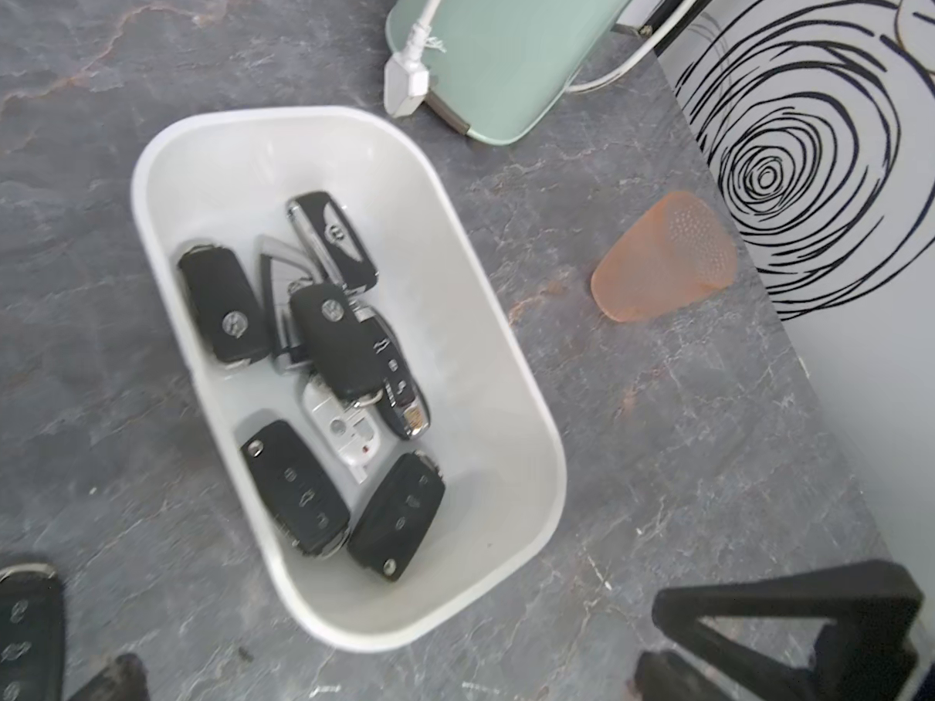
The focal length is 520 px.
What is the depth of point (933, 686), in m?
0.172
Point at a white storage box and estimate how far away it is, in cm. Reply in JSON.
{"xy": [220, 172], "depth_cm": 27.9}
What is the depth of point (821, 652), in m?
0.190
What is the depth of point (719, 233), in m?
0.377
